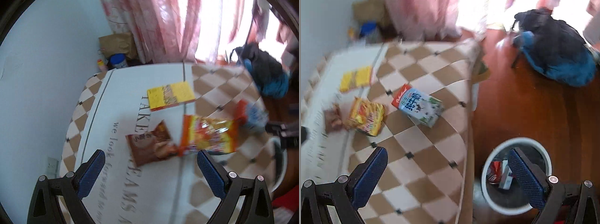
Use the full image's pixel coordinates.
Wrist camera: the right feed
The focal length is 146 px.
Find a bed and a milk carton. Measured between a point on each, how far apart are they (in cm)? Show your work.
Bed: pixel (411, 173), depth: about 24.4 cm
Milk carton: pixel (420, 107), depth: about 25.4 cm
Gap in the image plane: about 12.4 cm
Depth gap = 25.4 - 24.4 = 1.0 cm
Distance = sqrt(gap in the image plane^2 + depth gap^2) = sqrt(12.4^2 + 1.0^2) = 12.4 cm
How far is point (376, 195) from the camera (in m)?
0.227
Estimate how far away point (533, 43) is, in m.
0.645
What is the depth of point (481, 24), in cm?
81.1
